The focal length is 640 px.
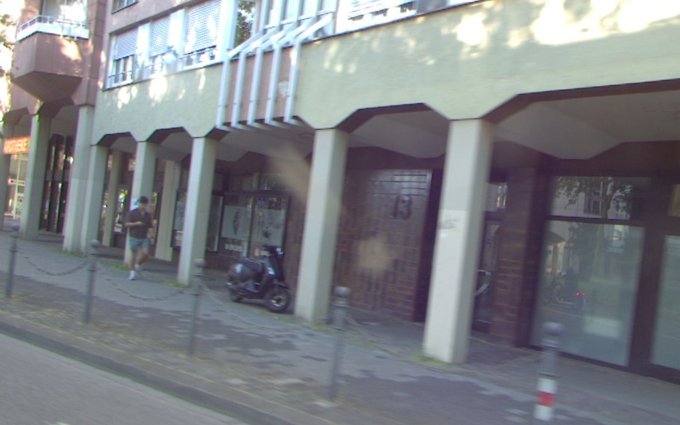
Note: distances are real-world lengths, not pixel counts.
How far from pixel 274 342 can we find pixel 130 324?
195 centimetres

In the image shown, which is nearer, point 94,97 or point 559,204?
point 559,204

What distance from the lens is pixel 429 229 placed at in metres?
12.2

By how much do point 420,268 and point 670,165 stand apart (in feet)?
16.6

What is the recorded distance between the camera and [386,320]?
12.4 m

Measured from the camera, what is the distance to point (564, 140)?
905 centimetres

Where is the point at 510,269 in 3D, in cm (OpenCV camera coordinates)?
(288, 91, 1044)

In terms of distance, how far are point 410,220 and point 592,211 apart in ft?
11.7

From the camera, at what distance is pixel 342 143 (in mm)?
10776

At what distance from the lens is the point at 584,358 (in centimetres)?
940

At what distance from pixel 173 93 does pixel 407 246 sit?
6949 mm

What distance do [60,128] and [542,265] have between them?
23953mm

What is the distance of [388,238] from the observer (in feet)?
42.5

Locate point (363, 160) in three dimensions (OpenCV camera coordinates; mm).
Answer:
(538, -1060, 13917)

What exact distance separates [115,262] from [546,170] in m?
13.2

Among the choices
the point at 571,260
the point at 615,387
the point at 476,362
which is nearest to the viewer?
the point at 615,387

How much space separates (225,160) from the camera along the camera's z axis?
18377 mm

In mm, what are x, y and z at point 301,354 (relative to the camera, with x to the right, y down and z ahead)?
(-450, 1685, 7925)

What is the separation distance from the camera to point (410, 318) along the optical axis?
12171 millimetres

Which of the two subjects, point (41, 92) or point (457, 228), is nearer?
point (457, 228)

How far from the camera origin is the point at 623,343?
29.4ft

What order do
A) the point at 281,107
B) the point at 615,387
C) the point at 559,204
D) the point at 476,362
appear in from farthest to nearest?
1. the point at 281,107
2. the point at 559,204
3. the point at 476,362
4. the point at 615,387

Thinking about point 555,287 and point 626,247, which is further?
point 555,287
